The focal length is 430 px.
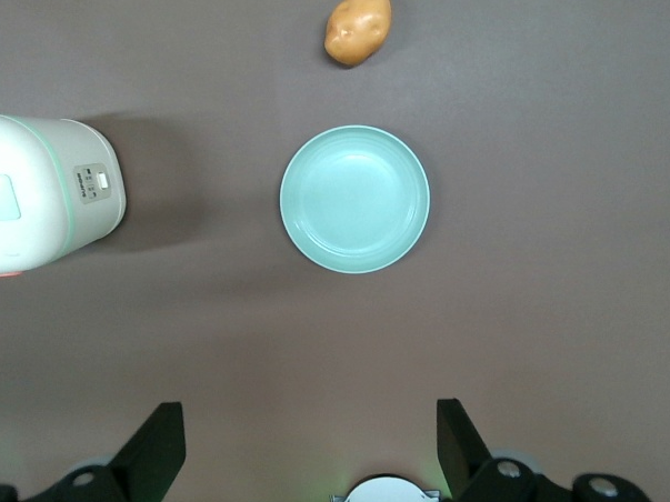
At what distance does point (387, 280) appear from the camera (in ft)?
2.031

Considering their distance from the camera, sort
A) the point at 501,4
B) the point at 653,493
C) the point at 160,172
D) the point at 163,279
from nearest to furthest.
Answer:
the point at 501,4
the point at 160,172
the point at 163,279
the point at 653,493

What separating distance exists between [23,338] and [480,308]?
70.1 cm

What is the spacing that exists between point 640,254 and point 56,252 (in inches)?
29.37

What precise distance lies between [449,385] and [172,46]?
62.1cm

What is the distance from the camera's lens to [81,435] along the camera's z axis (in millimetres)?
714

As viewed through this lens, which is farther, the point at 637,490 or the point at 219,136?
the point at 219,136

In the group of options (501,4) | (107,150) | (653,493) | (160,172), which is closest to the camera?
(501,4)

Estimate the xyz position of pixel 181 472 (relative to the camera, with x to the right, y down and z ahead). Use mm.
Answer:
(-260, 376, 726)

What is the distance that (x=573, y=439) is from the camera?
2.234 ft

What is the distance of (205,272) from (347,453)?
37.6 centimetres

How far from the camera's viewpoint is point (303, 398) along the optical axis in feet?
2.221

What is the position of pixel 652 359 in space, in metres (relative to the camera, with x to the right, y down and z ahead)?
(0.484, 0.165, 0.638)

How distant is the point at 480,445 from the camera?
107 millimetres

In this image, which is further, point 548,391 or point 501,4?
point 548,391

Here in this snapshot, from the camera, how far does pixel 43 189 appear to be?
42.8cm

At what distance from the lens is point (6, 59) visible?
0.558 meters

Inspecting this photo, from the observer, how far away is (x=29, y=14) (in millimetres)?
542

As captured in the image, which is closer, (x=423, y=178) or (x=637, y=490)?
(x=637, y=490)

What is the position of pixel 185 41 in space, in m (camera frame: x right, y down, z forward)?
(-0.191, -0.267, 0.543)

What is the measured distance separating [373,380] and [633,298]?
40.2cm

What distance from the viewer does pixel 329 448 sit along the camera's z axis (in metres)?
0.701

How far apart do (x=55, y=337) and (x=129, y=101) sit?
383 mm
